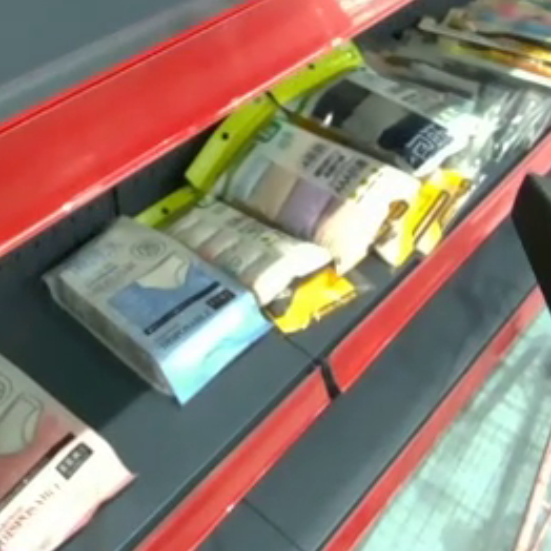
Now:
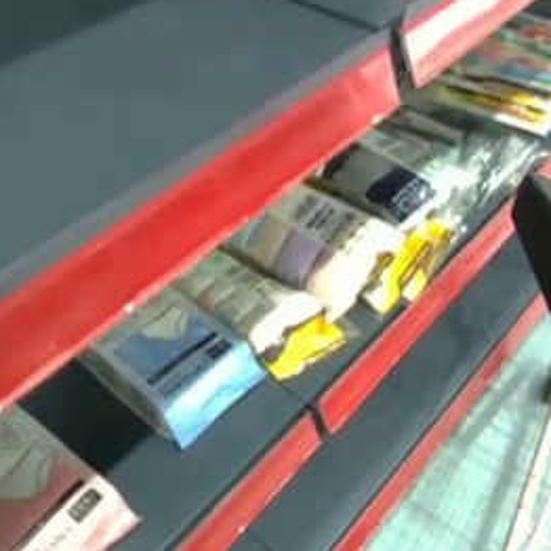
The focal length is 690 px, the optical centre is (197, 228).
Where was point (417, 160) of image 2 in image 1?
[431, 107]
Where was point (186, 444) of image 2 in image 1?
[185, 400]
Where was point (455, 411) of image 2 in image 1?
[466, 385]
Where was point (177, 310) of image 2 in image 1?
[176, 259]
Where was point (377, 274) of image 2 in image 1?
[390, 225]
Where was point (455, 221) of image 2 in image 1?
[472, 172]
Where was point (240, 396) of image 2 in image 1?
[244, 349]
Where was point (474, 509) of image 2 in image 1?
[487, 487]
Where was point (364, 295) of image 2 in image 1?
[376, 248]
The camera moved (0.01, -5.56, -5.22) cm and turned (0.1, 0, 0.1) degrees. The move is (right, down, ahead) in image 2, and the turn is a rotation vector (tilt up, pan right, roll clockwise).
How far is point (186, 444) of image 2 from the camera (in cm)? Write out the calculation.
Match in image 1: (185, 400)
Lens distortion: small
Without the rotation = (185, 400) rotated by (-0.1, 0, -0.1) degrees = (185, 401)
Parallax in y = 401 - 444 = -43 px
Pixels from centre = 401 - 228 = 173 px
Depth = (focal length * move down - pixels from centre * move ahead) / parallax = (690 * (-5.56) - 173 * (-5.22)) / (-43) = (-3836.4 - (-903.06)) / (-43) = -2933.34 / (-43) = 68.2 cm
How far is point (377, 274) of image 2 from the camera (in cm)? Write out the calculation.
Match in image 1: (390, 225)
Lens distortion: small
Without the rotation = (390, 225) rotated by (-0.1, 0, -0.1) degrees = (390, 226)
Parallax in y = 226 - 274 = -48 px
Pixels from centre = 226 - 228 = -2 px
Depth = (focal length * move down - pixels from centre * move ahead) / parallax = (690 * (-5.56) - (-2) * (-5.22)) / (-48) = (-3836.4 - 10.44) / (-48) = -3846.84 / (-48) = 80.1 cm
